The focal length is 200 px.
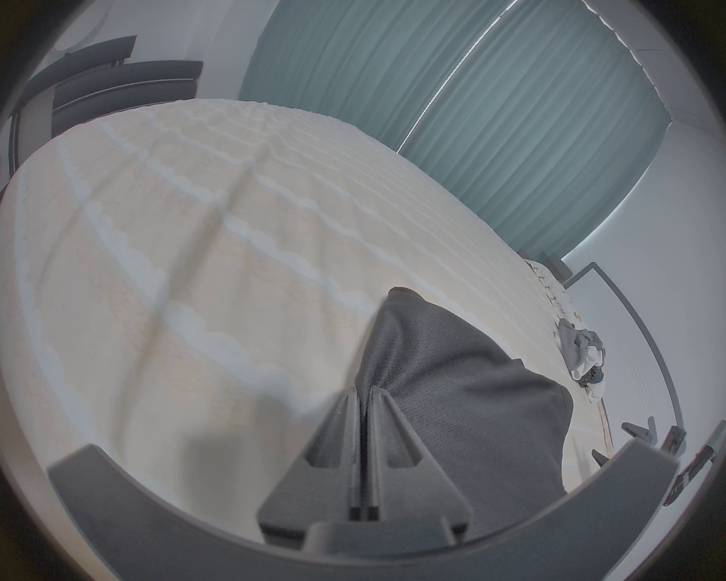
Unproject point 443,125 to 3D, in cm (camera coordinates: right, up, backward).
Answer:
(57.4, 117.0, -106.1)

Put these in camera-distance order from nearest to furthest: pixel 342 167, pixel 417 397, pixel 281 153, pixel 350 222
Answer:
pixel 417 397 → pixel 350 222 → pixel 281 153 → pixel 342 167

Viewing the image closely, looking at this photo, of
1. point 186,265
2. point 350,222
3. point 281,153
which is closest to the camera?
point 186,265

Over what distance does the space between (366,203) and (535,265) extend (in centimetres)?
150.2

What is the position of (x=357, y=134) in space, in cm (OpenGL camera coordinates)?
(-2.1, 72.8, -76.0)

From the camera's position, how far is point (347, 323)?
0.129 metres

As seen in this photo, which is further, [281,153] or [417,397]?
[281,153]

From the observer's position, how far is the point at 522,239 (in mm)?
1361

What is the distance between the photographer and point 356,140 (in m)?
0.603

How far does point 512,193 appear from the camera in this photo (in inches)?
46.50

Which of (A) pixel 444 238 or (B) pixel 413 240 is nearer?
(B) pixel 413 240

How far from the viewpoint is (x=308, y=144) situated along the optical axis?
1.028 ft

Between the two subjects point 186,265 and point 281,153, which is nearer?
point 186,265

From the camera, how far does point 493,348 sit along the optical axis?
7.08 inches

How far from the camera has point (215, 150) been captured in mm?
160

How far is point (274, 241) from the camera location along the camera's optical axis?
0.433 ft

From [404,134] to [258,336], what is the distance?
1636 millimetres

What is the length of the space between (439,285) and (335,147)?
0.399 m

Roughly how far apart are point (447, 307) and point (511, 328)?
0.183 metres

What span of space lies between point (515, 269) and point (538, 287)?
352 millimetres

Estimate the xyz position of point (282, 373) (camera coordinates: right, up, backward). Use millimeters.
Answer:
(-38, -40, -86)

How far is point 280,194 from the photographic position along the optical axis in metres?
0.169

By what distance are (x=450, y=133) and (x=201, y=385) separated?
169.3cm
